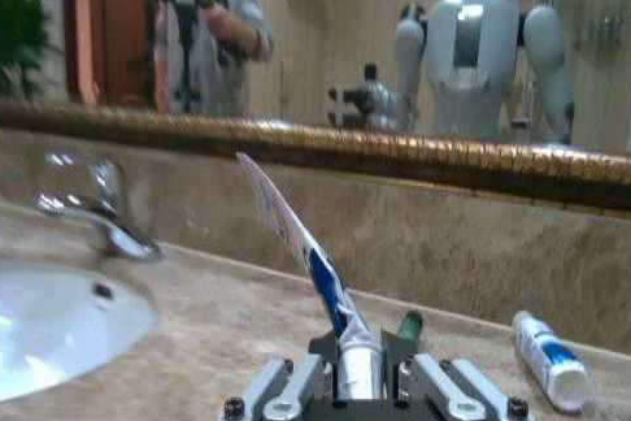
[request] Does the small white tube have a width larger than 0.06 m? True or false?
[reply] false
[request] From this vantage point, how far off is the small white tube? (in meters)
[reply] Maybe 0.389 m.
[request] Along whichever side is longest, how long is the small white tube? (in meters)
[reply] around 0.124 m
